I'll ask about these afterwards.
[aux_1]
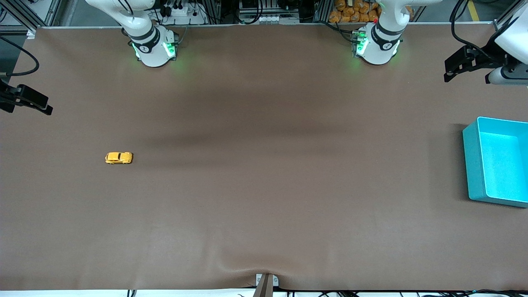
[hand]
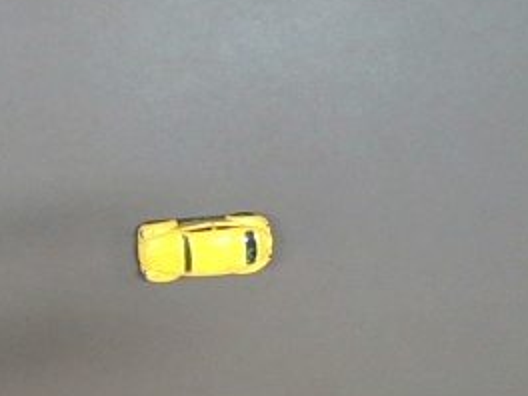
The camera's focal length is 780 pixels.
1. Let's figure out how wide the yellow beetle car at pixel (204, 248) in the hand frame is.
4.5 centimetres
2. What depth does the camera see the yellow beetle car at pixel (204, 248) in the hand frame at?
60.5 centimetres
